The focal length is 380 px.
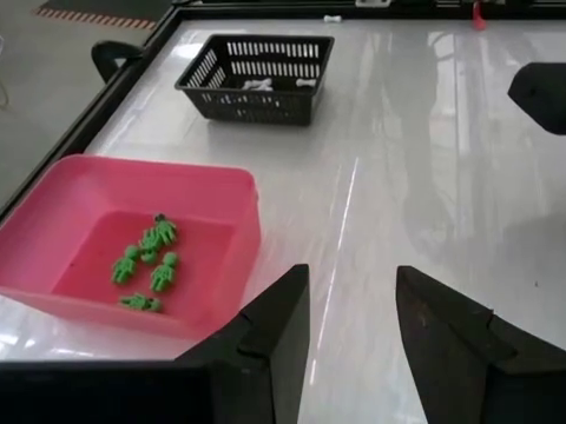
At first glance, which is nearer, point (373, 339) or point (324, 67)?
point (373, 339)

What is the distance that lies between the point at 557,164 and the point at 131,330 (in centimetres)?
40.5

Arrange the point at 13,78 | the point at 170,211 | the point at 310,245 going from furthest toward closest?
the point at 13,78 > the point at 170,211 > the point at 310,245

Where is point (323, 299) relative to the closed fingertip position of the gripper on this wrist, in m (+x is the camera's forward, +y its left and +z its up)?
(0.191, -0.012, -0.049)

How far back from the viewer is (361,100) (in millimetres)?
440

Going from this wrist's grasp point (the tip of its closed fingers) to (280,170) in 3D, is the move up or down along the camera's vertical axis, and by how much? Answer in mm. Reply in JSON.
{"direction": "up", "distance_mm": 63}

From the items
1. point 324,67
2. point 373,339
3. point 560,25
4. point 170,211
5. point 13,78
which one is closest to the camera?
point 373,339

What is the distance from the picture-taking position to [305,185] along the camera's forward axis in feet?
1.229

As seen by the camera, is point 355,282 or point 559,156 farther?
point 559,156

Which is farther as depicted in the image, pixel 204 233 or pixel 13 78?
pixel 13 78

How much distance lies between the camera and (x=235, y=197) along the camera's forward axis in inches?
12.94

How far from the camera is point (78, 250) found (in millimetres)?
366

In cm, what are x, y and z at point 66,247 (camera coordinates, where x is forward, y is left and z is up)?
(35.7, 19.1, -3.2)

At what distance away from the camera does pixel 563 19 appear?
0.479 meters

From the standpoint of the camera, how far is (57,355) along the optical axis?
1.015ft

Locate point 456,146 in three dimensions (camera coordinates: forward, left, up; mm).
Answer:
(373, -177, 67)

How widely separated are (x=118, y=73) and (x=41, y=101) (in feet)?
6.404

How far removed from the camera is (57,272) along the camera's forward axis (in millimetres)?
349

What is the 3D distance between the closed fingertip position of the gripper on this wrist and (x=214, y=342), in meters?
0.054

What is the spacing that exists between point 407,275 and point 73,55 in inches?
109.62

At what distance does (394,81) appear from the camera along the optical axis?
45.2 centimetres

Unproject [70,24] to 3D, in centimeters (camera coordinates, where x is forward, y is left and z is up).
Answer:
(266.4, 140.2, 124.7)

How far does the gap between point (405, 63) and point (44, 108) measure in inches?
84.68

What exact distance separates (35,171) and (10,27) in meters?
3.045

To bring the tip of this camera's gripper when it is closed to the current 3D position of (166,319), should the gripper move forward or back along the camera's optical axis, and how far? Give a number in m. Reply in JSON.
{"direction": "forward", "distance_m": 0.133}

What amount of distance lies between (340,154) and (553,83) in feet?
0.665

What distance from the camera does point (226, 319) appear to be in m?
0.287
